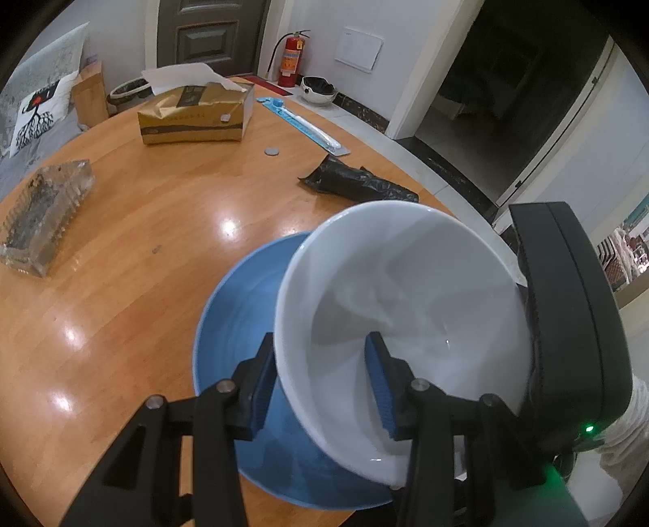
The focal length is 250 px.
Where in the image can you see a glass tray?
(44, 214)

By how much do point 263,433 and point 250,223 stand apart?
0.185 metres

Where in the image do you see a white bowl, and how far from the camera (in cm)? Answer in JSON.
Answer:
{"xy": [426, 292], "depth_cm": 14.0}

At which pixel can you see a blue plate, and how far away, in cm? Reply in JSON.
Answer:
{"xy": [239, 324], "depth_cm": 16.6}

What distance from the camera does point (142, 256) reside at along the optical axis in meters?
0.187

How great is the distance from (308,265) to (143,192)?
9.94 inches

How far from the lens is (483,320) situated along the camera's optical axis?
117 millimetres

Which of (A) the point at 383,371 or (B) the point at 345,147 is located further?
(B) the point at 345,147

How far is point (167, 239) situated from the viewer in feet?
0.663

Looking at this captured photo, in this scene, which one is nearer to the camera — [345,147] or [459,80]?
[345,147]

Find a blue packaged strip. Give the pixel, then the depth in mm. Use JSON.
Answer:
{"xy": [304, 125], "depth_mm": 347}

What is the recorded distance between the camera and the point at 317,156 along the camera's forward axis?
31.5 cm

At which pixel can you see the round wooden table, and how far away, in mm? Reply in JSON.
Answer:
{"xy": [121, 283], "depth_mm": 169}

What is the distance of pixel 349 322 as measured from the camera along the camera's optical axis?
137mm

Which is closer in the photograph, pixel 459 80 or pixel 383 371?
pixel 383 371

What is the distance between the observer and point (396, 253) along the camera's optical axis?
131 mm

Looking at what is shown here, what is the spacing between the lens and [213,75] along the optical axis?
212 mm

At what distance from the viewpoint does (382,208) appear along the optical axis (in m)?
0.112

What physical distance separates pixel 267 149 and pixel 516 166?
3.100 metres

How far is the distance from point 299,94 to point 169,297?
1.893 m

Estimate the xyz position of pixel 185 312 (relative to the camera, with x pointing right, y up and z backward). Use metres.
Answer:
(-0.111, -0.031, -0.176)

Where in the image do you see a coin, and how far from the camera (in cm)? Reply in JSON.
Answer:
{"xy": [270, 151], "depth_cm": 29.8}

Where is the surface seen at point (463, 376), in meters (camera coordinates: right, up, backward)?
(0.079, -0.058, -0.116)
